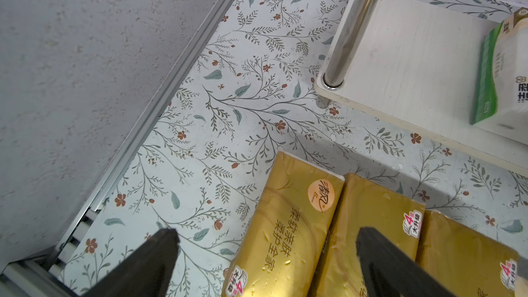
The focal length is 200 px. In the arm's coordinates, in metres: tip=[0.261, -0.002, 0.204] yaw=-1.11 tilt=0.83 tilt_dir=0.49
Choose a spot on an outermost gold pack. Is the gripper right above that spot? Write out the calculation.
Outermost gold pack: pixel (273, 265)
Where the gripper would land: (276, 221)
Offset right in the image ≈ -0.004 m
Offset up in the image ≈ -0.037 m
Image right, in the arm's axes = (cos(yaw), sin(yaw)) = (cos(-1.11), sin(-1.11)) = (0.445, -0.896)
Image up, in the arm's axes = (-sin(yaw), cos(yaw)) = (0.896, 0.445)
Move = offset right · image right + offset up · image up = -0.004 · (0.445, -0.896) + (-0.037) · (0.896, 0.445) = (-0.035, -0.013) m
Target = tip + move = (0.261, -0.002) + (-0.035, -0.013) = (0.226, -0.015) m
Length of the move = √((-0.035)² + (-0.013)²) = 0.037 m
Lined up (within 0.02 m)? 0.037 ≥ 0.02, so no
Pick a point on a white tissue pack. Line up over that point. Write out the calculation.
White tissue pack: pixel (507, 95)
Where the gripper would land: (276, 221)
Offset right in the image ≈ 0.247 m
Offset up in the image ≈ 0.115 m
Image right, in the arm's axes = (cos(yaw), sin(yaw)) = (cos(-1.11), sin(-1.11)) = (0.445, -0.896)
Image up, in the arm's axes = (-sin(yaw), cos(yaw)) = (0.896, 0.445)
Move = offset right · image right + offset up · image up = 0.247 · (0.445, -0.896) + 0.115 · (0.896, 0.445) = (0.213, -0.170) m
Target = tip + move = (0.261, -0.002) + (0.213, -0.170) = (0.474, -0.172) m
Length of the move = √(0.213² + (-0.170)²) = 0.273 m
Lined up before the move (within 0.02 m)? 0.273 ≥ 0.02, so no
